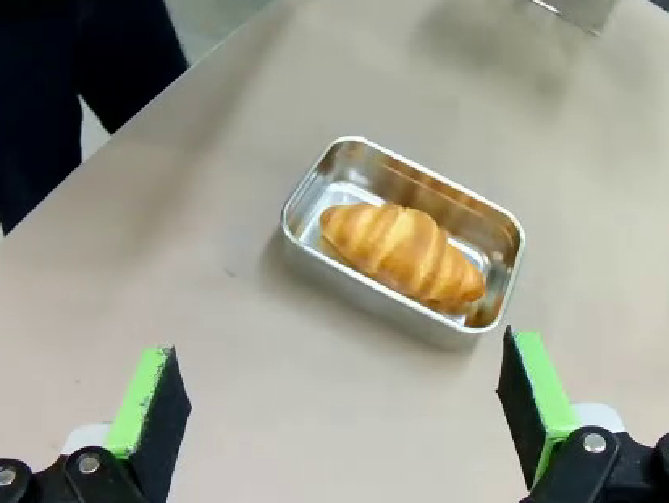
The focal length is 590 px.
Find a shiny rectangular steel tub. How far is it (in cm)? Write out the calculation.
Position in the image: (356, 172)
Edge pixels: (368, 309), (437, 175)
Size in the image = √((437 - 368)² + (309 - 175)²) = 151 px
Actual size ≈ 12.6 cm
Distance = focal length × actual size / size in the image = 590 × 12.6 / 151 = 49.2 cm
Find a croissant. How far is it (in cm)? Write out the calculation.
Position in the image: (396, 245)
Edge pixels: (330, 208), (483, 291)
Size in the image = √((483 - 330)² + (291 - 208)²) = 174 px
Actual size ≈ 14.4 cm
Distance = focal length × actual size / size in the image = 590 × 14.4 / 174 = 48.8 cm
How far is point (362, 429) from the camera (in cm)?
39.8
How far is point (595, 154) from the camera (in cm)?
63.9
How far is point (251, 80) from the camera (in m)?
0.597
